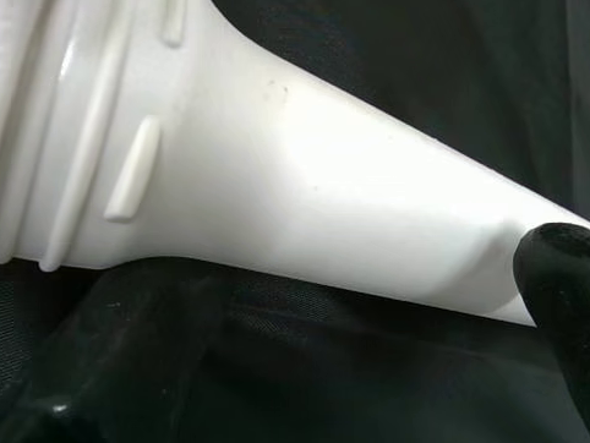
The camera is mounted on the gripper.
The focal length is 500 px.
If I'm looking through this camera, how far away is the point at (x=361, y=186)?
About 86mm.
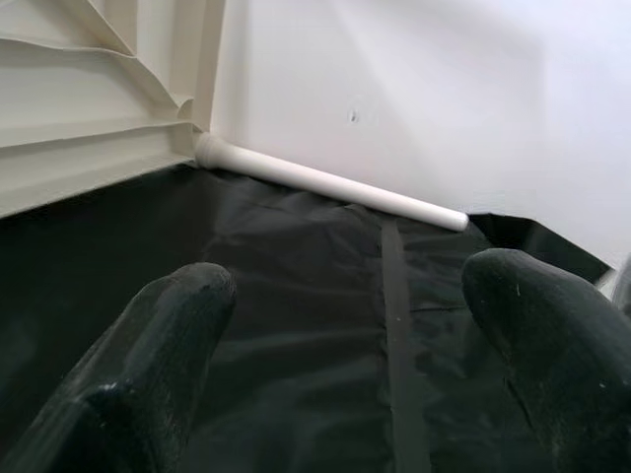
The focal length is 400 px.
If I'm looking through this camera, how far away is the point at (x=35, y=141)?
About 288mm.
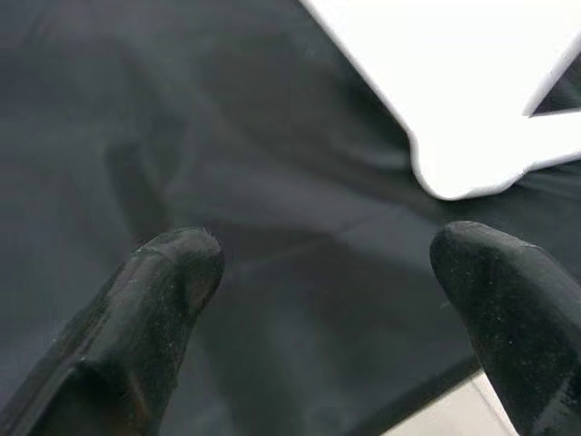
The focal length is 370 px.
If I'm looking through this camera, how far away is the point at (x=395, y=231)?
About 213mm.
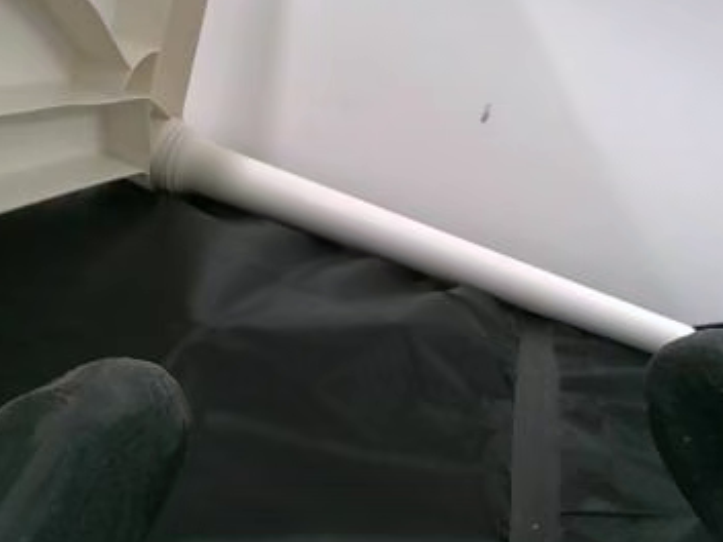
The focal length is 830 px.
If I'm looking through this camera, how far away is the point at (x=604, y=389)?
About 435mm.
